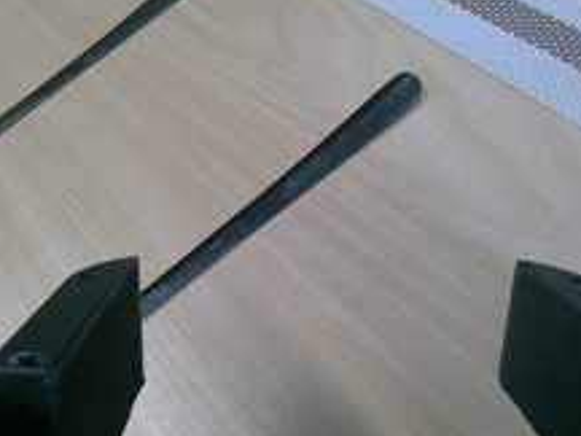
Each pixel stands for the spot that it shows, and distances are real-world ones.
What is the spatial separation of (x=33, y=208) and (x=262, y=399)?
0.326 ft

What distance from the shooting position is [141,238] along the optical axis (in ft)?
0.549

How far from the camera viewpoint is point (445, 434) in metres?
0.124

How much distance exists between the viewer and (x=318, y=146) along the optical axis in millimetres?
168

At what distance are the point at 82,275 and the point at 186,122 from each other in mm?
105

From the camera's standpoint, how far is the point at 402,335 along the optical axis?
0.449 ft

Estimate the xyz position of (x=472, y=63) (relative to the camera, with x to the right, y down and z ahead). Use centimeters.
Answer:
(5.1, -4.4, 17.1)

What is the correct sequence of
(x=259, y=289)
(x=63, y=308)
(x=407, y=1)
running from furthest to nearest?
(x=407, y=1)
(x=259, y=289)
(x=63, y=308)

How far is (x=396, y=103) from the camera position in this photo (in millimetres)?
168

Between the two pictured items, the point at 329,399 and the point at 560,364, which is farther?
the point at 329,399

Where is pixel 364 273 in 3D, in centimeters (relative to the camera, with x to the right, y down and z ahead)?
(1.8, 1.4, 14.6)

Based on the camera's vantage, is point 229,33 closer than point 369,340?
No

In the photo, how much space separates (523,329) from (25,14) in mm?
223

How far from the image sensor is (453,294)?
0.139 m

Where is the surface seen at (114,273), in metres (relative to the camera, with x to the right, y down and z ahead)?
(-0.027, 0.008, 0.088)

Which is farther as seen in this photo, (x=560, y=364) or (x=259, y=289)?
(x=259, y=289)

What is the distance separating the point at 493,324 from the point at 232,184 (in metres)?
0.080

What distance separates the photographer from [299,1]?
0.199 metres

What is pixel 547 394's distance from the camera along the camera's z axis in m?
0.086

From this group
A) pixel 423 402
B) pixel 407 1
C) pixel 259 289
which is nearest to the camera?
pixel 423 402

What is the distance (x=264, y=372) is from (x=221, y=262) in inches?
1.31

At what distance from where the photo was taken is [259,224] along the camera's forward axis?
0.526 ft

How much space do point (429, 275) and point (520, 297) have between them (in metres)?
0.049
